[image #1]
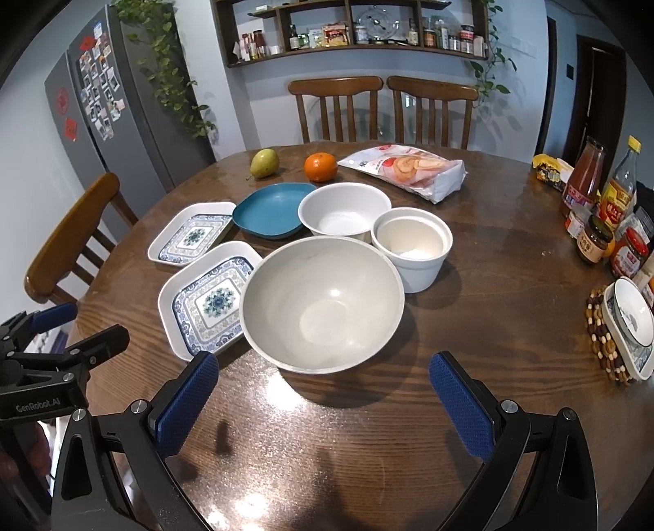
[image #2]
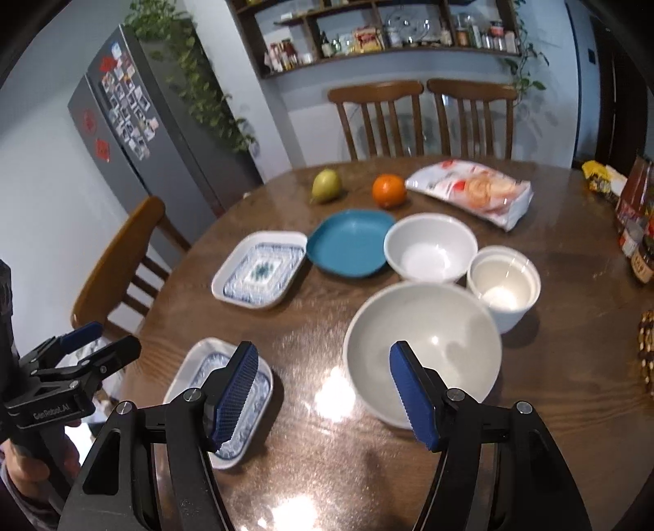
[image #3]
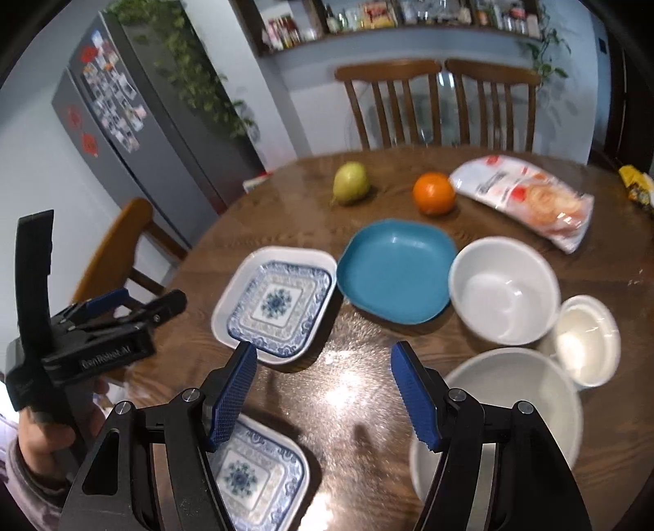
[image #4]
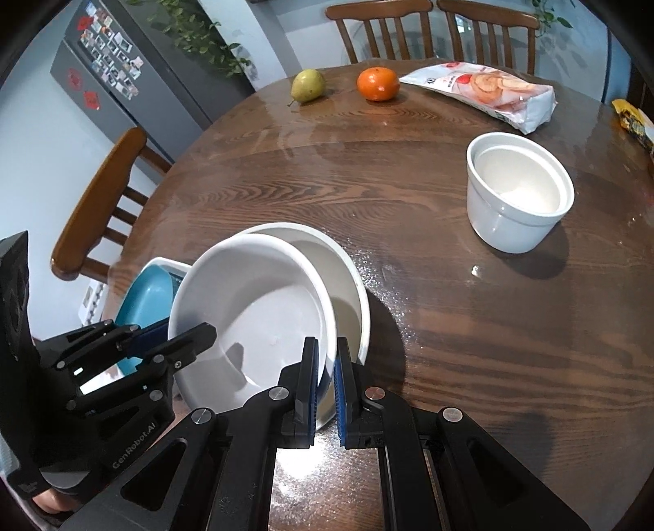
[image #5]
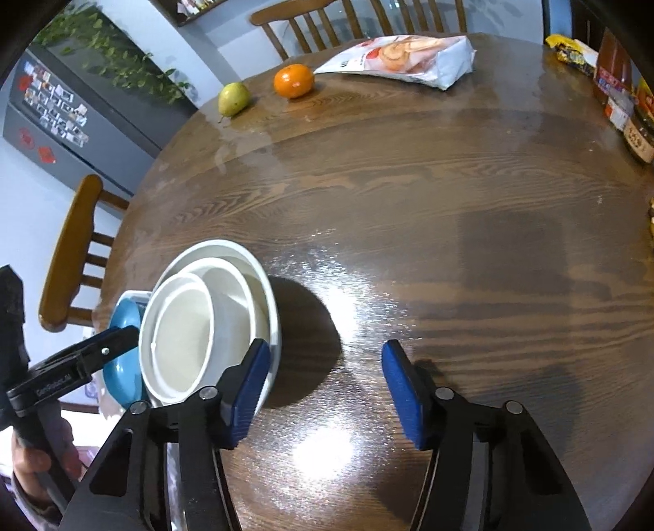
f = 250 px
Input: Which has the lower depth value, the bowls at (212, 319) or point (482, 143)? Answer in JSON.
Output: {"answer": "bowls at (212, 319)"}
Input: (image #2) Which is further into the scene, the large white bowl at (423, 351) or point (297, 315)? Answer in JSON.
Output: {"answer": "point (297, 315)"}
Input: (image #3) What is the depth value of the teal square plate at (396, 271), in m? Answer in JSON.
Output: {"answer_m": 0.285}
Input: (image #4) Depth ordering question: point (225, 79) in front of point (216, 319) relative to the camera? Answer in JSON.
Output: {"answer": false}
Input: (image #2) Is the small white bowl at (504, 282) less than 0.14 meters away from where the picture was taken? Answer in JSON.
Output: {"answer": false}
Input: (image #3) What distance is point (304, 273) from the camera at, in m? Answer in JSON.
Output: {"answer_m": 0.322}
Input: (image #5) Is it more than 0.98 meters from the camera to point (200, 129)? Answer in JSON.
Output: {"answer": false}
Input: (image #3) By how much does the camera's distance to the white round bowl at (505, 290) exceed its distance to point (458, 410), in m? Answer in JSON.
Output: {"answer_m": 0.157}
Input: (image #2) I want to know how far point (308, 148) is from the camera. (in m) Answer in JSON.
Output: {"answer_m": 1.400}
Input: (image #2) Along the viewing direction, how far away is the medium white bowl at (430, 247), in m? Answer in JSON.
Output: {"answer_m": 0.327}
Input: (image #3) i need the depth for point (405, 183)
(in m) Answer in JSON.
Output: {"answer_m": 0.384}
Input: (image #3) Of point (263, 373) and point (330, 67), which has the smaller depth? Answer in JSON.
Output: {"answer": "point (263, 373)"}
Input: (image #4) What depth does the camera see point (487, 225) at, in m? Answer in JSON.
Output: {"answer_m": 0.150}
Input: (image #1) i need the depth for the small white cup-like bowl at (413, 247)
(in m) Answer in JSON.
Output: {"answer_m": 0.287}
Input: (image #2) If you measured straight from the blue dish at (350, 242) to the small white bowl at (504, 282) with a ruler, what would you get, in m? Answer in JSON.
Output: {"answer_m": 0.232}
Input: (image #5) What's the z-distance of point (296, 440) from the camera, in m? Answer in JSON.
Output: {"answer_m": 0.156}
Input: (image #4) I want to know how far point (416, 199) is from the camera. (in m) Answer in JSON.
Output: {"answer_m": 0.208}
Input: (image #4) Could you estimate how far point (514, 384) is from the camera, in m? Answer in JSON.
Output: {"answer_m": 0.124}
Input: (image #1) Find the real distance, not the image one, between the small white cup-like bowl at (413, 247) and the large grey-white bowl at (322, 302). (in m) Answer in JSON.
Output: {"answer_m": 0.127}
